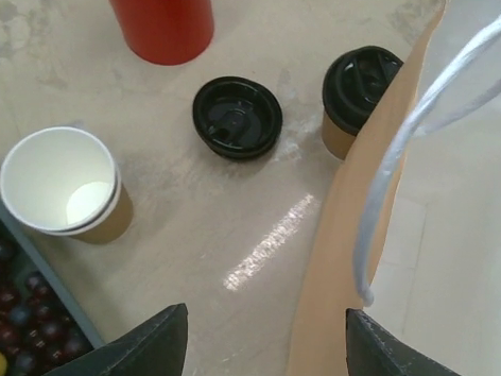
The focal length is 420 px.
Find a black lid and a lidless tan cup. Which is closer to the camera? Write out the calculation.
Black lid: pixel (237, 117), depth ≈ 43.1 cm
Lidless tan cup: pixel (61, 186), depth ≈ 38.2 cm
Compare the depths: 38.2 < 43.1
Answer: lidless tan cup
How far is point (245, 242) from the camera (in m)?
0.434
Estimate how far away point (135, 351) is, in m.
0.100
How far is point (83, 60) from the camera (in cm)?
46.4
